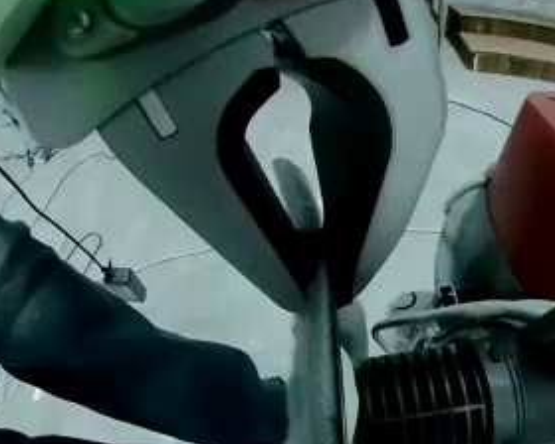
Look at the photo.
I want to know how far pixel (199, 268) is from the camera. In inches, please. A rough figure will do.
31in
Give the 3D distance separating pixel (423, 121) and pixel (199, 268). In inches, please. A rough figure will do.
29in
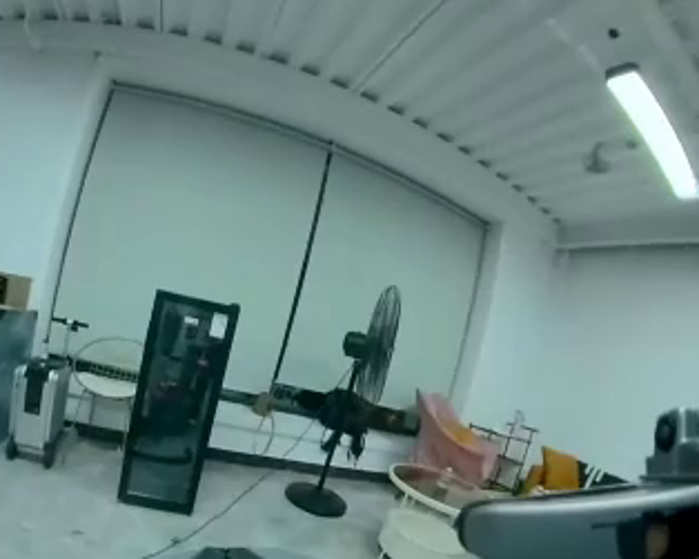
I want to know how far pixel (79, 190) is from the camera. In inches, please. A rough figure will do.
77in
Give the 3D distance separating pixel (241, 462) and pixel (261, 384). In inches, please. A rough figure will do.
25in
